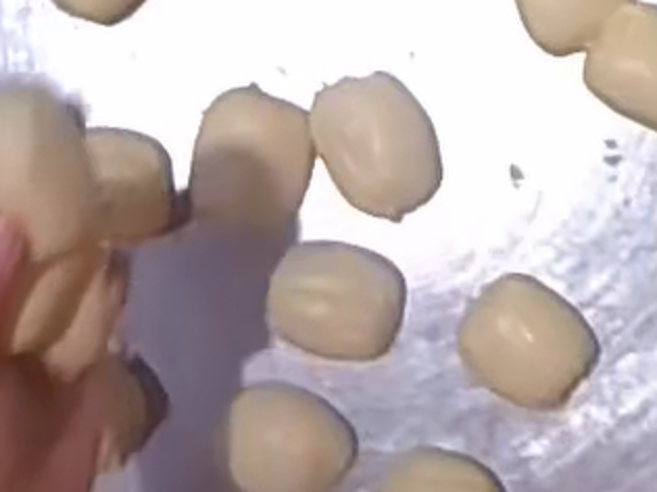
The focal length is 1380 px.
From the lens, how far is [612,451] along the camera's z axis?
0.612m

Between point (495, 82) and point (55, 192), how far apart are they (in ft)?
0.815

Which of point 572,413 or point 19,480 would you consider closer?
point 19,480

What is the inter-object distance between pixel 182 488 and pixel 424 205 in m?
0.175

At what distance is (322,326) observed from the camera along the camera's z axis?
60.1 cm

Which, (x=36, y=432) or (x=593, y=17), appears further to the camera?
(x=593, y=17)

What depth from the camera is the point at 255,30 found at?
2.059ft

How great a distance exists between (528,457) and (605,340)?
0.063 meters

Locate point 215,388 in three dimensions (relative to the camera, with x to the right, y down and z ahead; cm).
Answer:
(-5.2, 6.6, 64.5)

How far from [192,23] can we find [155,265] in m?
0.110

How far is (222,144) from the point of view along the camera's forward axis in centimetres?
60.8

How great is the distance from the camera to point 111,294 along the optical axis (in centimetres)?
46.5

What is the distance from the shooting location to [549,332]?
58.8 cm

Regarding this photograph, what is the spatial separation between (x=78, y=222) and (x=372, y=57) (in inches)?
9.01

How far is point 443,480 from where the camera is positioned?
598mm

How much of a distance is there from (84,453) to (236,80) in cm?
21.5

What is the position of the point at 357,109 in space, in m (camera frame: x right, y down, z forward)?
(0.013, -0.059, 0.605)

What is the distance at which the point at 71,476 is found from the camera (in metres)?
0.474

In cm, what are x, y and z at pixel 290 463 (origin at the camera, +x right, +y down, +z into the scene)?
(-1.6, 9.6, 60.8)

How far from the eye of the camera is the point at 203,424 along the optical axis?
647 millimetres

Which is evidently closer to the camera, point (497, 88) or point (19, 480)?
point (19, 480)
